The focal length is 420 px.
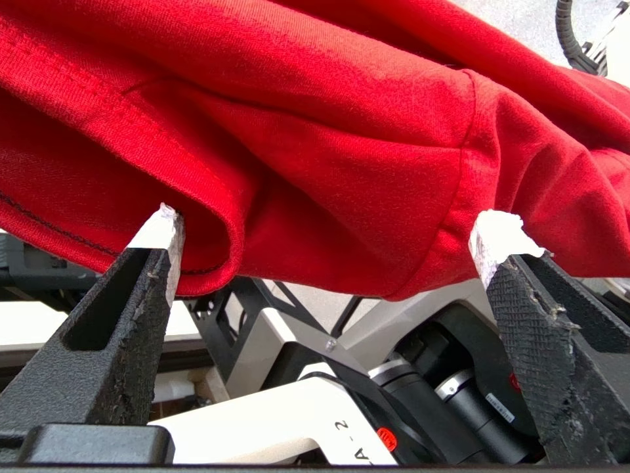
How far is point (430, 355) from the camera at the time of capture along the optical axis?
682 millimetres

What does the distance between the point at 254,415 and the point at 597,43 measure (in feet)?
1.616

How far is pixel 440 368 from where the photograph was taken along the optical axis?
0.665m

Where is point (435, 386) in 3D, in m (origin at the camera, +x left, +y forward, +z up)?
(-0.184, 0.658, -0.230)

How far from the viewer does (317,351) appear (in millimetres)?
446

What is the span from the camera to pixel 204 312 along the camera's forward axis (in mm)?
601

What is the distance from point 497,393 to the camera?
0.577 meters

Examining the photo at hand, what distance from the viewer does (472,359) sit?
612 millimetres

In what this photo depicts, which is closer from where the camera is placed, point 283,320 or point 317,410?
point 317,410

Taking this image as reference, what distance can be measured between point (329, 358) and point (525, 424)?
0.966 feet

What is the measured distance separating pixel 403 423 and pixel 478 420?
0.243 m

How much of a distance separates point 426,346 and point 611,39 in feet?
1.516

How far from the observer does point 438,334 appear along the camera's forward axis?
0.661m

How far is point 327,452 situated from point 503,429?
34.1 cm

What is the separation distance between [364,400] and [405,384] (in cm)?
8.7

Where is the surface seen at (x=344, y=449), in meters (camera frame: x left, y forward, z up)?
(-0.025, 0.359, -0.180)

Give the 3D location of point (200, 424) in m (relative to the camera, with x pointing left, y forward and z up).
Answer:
(0.087, 0.315, -0.142)

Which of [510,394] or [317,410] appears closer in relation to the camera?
[317,410]

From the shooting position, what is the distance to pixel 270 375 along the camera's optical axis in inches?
18.49

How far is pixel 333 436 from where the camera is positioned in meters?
0.364
